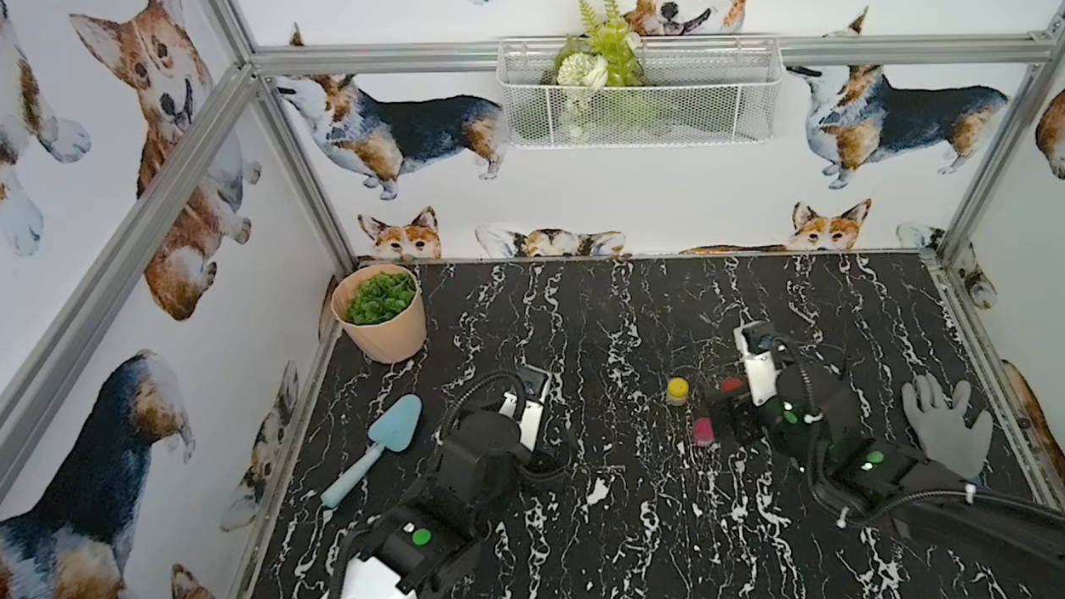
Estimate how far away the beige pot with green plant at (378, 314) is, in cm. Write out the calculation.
Endpoints: (378, 264), (378, 363)
True size ≈ 16.7 cm
Size in the image = 363 - 264 = 99 px
Focal length ≈ 640 px
Distance from the camera = focal length × true size / size in the image = 640 × 16.7 / 99 = 108.0 cm
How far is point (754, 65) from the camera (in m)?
0.94
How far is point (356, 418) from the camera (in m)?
1.02
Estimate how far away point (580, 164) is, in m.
1.14
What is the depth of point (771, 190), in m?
1.18
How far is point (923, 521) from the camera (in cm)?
55.8
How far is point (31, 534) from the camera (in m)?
0.58
